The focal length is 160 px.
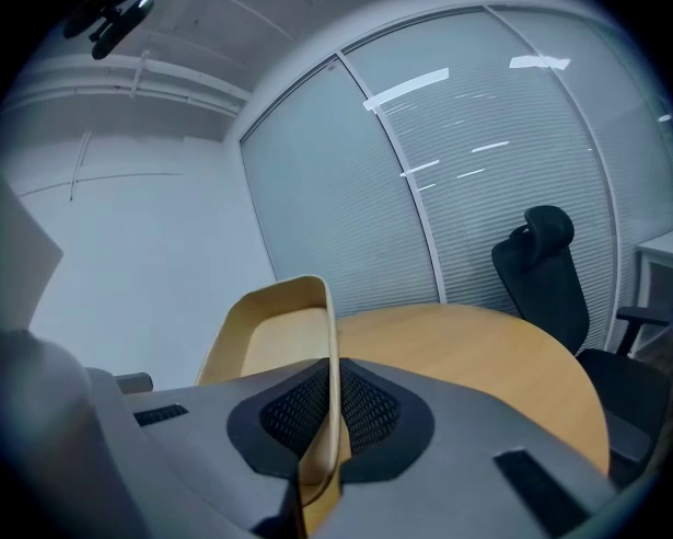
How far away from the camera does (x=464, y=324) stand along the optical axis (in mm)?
405

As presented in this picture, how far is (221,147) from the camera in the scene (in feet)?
3.80

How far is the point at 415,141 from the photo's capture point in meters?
0.59

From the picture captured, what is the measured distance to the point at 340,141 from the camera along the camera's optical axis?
743 millimetres

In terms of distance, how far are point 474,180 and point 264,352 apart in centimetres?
86.3

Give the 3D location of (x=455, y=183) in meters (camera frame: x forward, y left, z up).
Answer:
(0.555, -0.494, 0.363)

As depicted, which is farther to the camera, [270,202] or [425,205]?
[270,202]

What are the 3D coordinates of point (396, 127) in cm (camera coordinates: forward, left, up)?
(60.2, -27.1, 65.6)

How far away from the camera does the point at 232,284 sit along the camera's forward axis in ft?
3.36

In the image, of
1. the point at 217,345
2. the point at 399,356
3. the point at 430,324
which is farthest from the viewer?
the point at 430,324

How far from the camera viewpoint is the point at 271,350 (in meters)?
0.15

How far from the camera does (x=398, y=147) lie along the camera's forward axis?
24.59 inches

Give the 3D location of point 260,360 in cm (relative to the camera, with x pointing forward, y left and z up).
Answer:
(14.1, 7.4, -8.9)

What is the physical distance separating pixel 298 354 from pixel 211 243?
47.36 inches

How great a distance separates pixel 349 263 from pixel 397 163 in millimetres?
541

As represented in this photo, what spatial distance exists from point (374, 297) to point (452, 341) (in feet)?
1.63

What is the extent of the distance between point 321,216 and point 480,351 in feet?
2.89

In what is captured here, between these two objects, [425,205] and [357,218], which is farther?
[357,218]

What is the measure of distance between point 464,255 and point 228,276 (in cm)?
135.7

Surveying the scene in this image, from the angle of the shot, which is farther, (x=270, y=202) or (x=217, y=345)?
(x=270, y=202)

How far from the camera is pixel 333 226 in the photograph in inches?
34.30

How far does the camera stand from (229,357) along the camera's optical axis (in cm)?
13.4

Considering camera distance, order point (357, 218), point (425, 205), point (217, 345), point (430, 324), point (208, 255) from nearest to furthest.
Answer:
point (217, 345)
point (430, 324)
point (425, 205)
point (357, 218)
point (208, 255)
